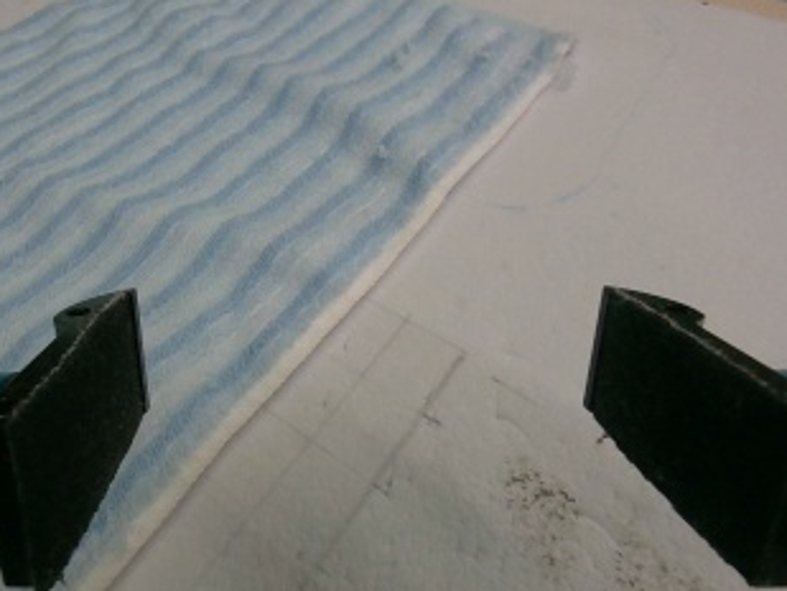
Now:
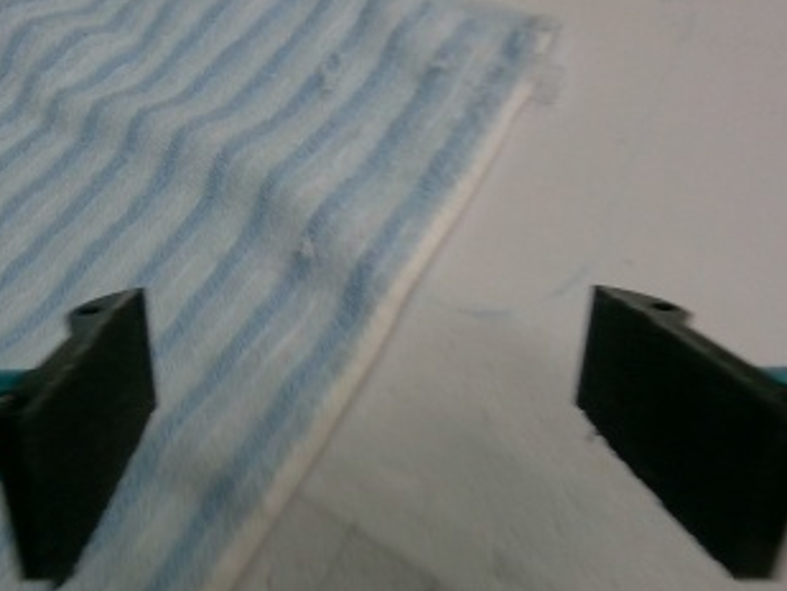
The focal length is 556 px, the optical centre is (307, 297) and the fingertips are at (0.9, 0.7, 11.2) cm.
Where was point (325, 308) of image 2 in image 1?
[391, 193]
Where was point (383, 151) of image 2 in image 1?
[438, 105]
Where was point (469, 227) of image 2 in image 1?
[500, 153]
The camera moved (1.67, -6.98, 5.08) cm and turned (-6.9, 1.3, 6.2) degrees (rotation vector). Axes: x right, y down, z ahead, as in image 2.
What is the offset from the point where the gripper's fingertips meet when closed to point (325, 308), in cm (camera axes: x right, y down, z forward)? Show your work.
Same point in image 1: (391, 193)
Lens distortion: small
Without the rotation = (391, 193) rotated by (6.9, -1.3, -6.2) degrees = (365, 114)
Shift in y = 114 - 308 = -194 px
Pixels from centre = 114 - 297 = -183 px
Depth = (focal length * move down - pixels from centre * move ahead) / shift = (556 * (-6.98) - (-183) * 5.08) / (-194) = (-3880.88 - (-929.64)) / (-194) = -2951.24 / (-194) = 15.2 cm
Right of the camera = (x - centre x) * depth / focal length = (325 - 307) * 15.2 / 556 = 0.5 cm
Down from the camera = (y - centre y) * depth / focal length = (308 - 297) * 15.2 / 556 = 0.3 cm
From the fingertips = (right, down, depth) - fingertips = (0.5, 0.3, 15.2) - (0.9, 0.7, 11.2) = (-0.4, -0.4, 4.0) cm
Would the fingertips close on that exact spot? no
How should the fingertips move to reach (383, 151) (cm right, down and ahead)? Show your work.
Same point in image 1: (438, 105)
Lens distortion: small
Without the rotation = (438, 105) rotated by (6.9, -1.3, -6.2) degrees = (405, 14)
Shift in y = 14 - 151 = -137 px
Pixels from centre = 14 - 297 = -283 px
Depth = (focal length * move down - pixels from centre * move ahead) / shift = (556 * (-6.98) - (-283) * 5.08) / (-137) = (-3880.88 - (-1437.64)) / (-137) = -2443.24 / (-137) = 17.8 cm
Right of the camera = (x - centre x) * depth / focal length = (383 - 307) * 17.8 / 556 = 2.4 cm
Down from the camera = (y - centre y) * depth / focal length = (151 - 297) * 17.8 / 556 = -4.7 cm
From the fingertips = (right, down, depth) - fingertips = (2.4, -4.7, 17.8) - (0.9, 0.7, 11.2) = (1.5, -5.4, 6.6) cm
Would the fingertips close on that exact spot? no
